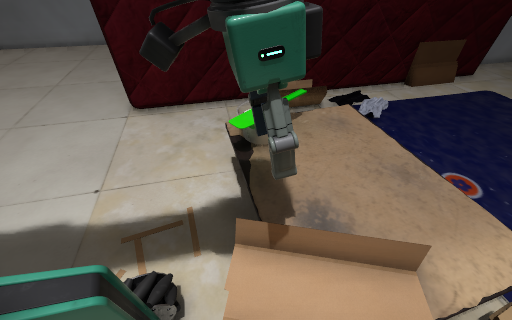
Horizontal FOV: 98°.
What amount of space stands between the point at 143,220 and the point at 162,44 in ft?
1.589

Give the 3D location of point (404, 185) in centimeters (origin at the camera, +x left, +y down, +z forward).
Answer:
(-28.7, 4.9, 43.3)

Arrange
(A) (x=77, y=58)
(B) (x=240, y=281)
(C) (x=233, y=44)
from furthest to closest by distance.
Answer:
1. (A) (x=77, y=58)
2. (B) (x=240, y=281)
3. (C) (x=233, y=44)

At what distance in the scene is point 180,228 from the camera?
52.7 centimetres

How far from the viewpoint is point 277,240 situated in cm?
32.0

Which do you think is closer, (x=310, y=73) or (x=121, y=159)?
(x=121, y=159)

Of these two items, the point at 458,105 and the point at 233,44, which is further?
the point at 458,105

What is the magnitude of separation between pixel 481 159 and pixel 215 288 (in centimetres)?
89.2

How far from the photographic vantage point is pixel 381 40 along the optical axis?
3.289ft

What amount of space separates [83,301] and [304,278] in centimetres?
24.3

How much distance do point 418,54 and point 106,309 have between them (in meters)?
1.438

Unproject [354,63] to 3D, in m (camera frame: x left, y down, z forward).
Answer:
(-0.459, -0.449, 1.043)

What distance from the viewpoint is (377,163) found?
0.480m

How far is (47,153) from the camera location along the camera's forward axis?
0.726 metres

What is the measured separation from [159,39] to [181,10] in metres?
0.741

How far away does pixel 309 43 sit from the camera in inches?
6.88

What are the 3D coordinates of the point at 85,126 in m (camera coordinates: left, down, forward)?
(0.645, -0.127, 0.847)

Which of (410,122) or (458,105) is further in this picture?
(458,105)

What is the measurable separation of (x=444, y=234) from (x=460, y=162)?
0.511 metres

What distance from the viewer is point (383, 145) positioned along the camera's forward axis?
0.528 metres

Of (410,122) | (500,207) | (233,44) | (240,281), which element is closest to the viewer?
(233,44)

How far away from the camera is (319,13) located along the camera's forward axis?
0.533 ft

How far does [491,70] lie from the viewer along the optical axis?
4.448 ft
